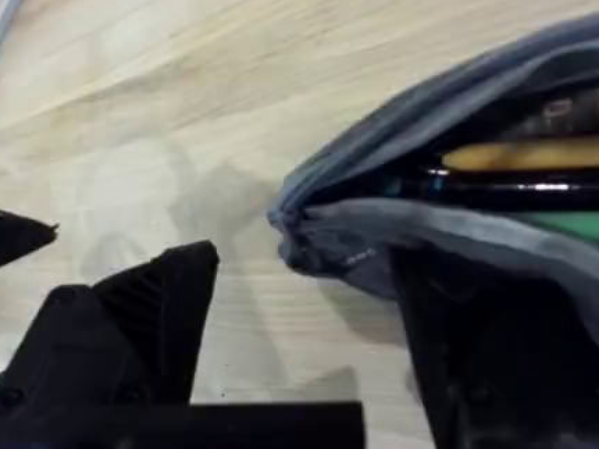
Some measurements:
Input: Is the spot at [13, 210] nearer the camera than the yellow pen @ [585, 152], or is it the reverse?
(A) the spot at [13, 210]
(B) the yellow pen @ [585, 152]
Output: (B) the yellow pen @ [585, 152]
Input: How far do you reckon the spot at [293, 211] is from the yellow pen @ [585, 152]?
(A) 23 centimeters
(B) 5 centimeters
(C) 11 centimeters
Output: (C) 11 centimeters
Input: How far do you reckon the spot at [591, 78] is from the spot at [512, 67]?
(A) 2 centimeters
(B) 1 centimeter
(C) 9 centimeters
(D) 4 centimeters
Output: (D) 4 centimeters
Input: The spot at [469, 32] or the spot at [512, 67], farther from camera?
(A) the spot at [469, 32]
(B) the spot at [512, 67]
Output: (A) the spot at [469, 32]
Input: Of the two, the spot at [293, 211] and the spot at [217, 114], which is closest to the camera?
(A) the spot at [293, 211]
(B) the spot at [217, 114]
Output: (A) the spot at [293, 211]
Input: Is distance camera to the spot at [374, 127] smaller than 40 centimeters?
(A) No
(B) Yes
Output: (B) Yes
